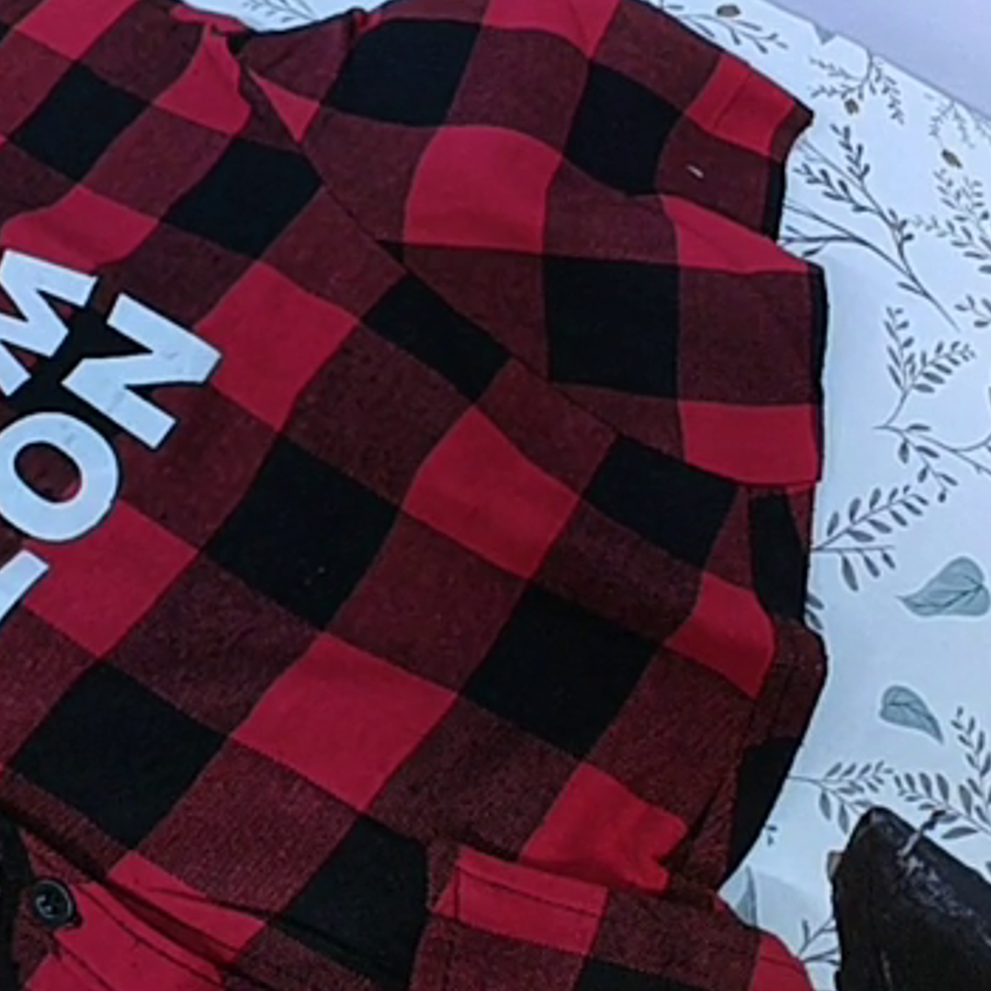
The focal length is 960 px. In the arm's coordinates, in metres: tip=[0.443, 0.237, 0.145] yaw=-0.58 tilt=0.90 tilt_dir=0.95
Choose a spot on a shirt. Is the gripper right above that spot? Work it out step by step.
Shirt: pixel (131, 427)
Where the gripper would land: (402, 856)
Offset right in the image ≈ -0.070 m
Offset up in the image ≈ 0.107 m
Image right, in the arm's axes = (cos(yaw), sin(yaw)) = (cos(-0.58), sin(-0.58)) = (0.836, -0.548)
Image up, in the arm's axes = (-sin(yaw), cos(yaw)) = (0.548, 0.836)
Move = offset right · image right + offset up · image up = -0.070 · (0.836, -0.548) + 0.107 · (0.548, 0.836) = (0.000, 0.128) m
Target = tip + move = (0.443, 0.237) + (0.000, 0.128) = (0.443, 0.365) m
Length of the move = √(0.000² + 0.128²) = 0.128 m
Lined up (within 0.02 m)? 0.128 ≥ 0.02, so no
